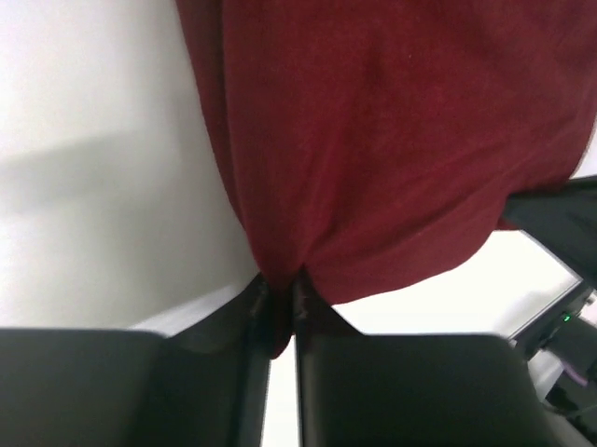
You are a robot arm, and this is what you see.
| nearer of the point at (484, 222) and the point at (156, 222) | the point at (156, 222) |
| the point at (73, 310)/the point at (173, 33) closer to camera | the point at (173, 33) |
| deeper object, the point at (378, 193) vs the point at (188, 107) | the point at (378, 193) |
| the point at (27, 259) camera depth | 10 centimetres |
